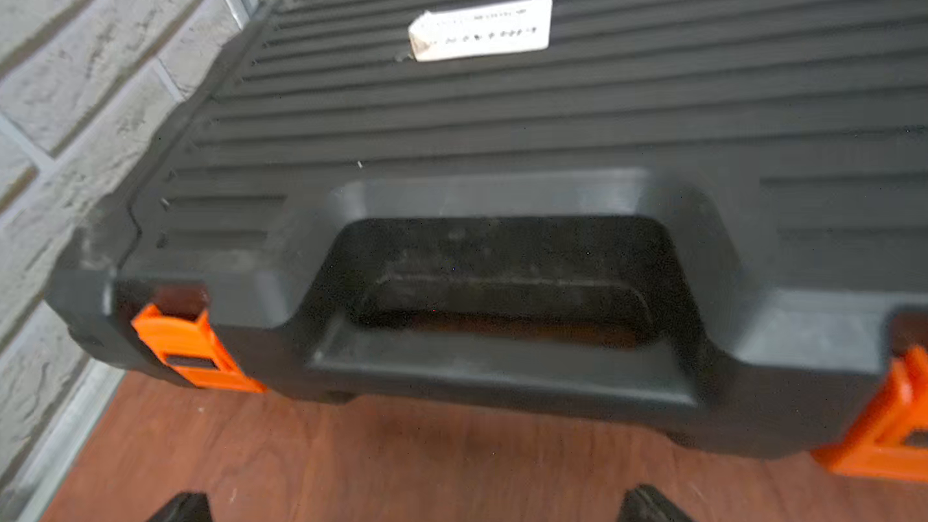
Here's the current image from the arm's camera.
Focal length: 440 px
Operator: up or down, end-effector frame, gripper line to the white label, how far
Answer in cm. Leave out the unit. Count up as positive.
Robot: 8.3
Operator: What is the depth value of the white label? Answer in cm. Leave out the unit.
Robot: 19.2
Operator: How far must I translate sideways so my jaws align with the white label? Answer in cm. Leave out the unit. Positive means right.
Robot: 3.5
